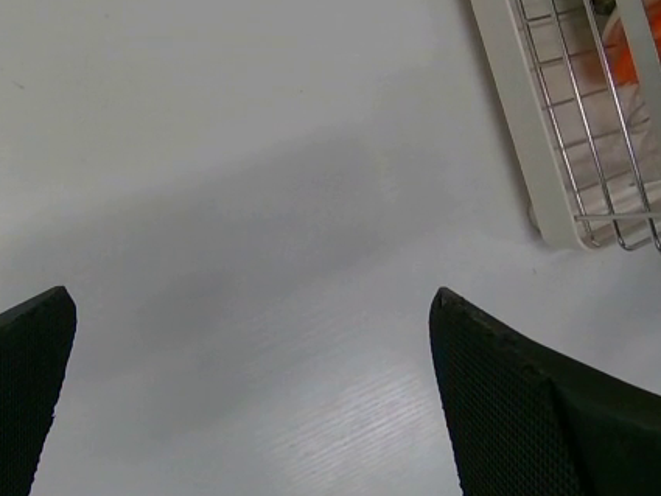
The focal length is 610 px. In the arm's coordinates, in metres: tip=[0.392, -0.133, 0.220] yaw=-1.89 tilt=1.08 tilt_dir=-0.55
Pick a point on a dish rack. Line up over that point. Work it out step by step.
Dish rack: pixel (549, 106)
Going straight down, the gripper lands at: (115, 310)
Offset right in the image ≈ 0.276 m
Offset up in the image ≈ 0.141 m
Image right, in the arm's axes = (cos(yaw), sin(yaw)) = (cos(-1.89), sin(-1.89)) = (-0.314, -0.949)
Image up, in the arm's axes = (-sin(yaw), cos(yaw)) = (0.949, -0.314)
Move = offset right · image right + offset up · image up = 0.276 · (-0.314, -0.949) + 0.141 · (0.949, -0.314) = (0.047, -0.306) m
Goal = tip + move = (0.392, -0.133) + (0.047, -0.306) = (0.439, -0.439) m
Length of the move = √(0.047² + (-0.306)²) = 0.310 m
Already lined up (within 0.02 m)? 0.310 ≥ 0.02, so no
